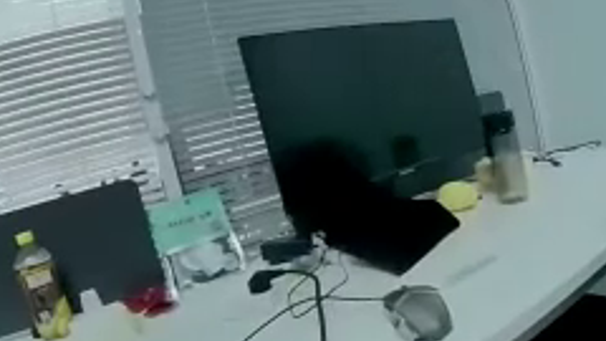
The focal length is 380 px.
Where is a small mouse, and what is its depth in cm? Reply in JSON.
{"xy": [417, 314], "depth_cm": 38.1}
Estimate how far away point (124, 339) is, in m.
0.552
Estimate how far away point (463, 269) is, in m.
0.523
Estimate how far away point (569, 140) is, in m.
1.239
